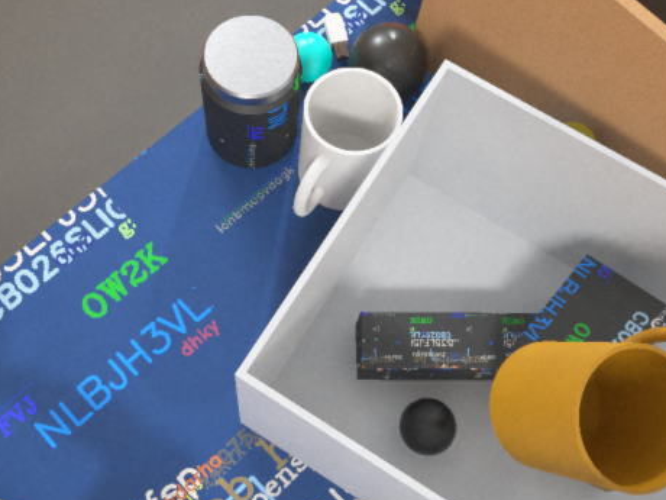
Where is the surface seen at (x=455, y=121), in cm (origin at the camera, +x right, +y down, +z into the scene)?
(9.0, -9.5, 64.9)

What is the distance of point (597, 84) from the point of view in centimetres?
63.5

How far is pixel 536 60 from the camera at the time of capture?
2.193 feet

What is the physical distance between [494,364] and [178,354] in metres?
0.24

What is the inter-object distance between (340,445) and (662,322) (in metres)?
0.26

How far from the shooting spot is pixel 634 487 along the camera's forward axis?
20.12 inches

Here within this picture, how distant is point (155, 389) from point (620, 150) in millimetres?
399

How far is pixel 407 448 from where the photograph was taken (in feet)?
2.21

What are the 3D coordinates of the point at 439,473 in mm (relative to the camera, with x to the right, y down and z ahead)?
(81, 170, 668)

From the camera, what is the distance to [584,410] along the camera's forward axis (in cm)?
60.2

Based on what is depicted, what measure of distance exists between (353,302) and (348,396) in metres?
0.08

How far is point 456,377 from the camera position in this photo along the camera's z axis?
0.68 m

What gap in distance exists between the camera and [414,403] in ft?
2.14

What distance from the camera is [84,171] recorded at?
173.6cm

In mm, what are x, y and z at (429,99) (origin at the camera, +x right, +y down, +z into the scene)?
(66, -103, 599)

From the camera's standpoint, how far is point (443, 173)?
722mm
